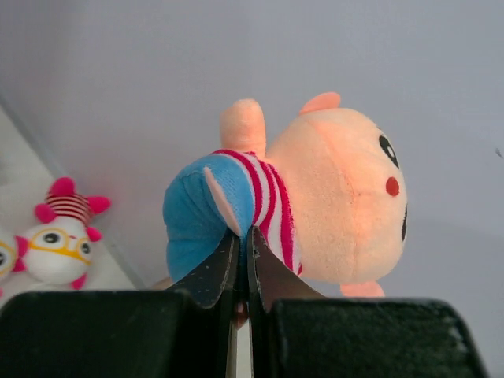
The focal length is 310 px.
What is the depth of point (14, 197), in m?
0.576
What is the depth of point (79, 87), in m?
0.591
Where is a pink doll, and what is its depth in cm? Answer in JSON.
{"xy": [57, 257], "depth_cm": 51.9}
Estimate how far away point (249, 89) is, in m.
0.486
